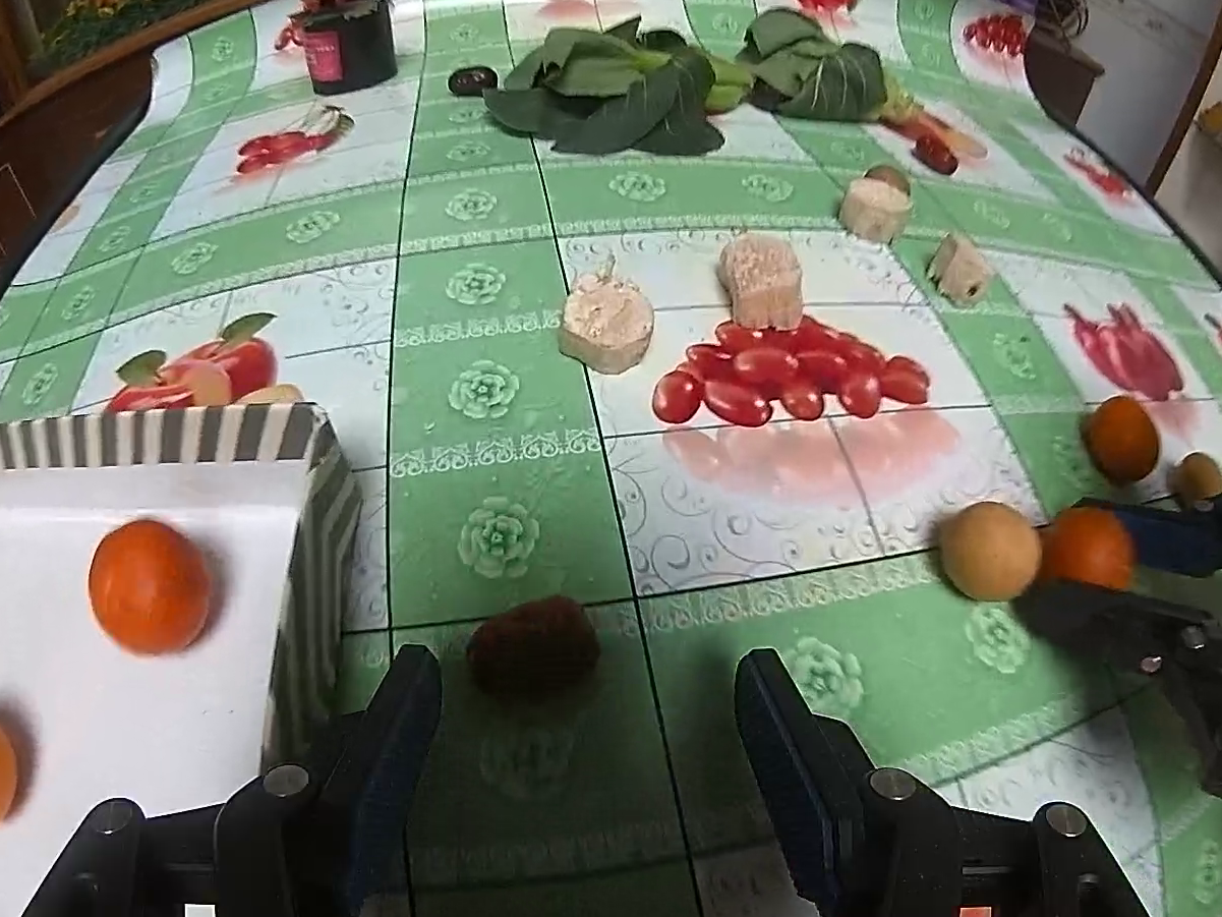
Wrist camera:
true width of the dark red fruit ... 2.8 centimeters
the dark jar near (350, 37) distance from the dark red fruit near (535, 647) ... 36.8 centimeters
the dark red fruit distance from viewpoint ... 12.6 centimeters
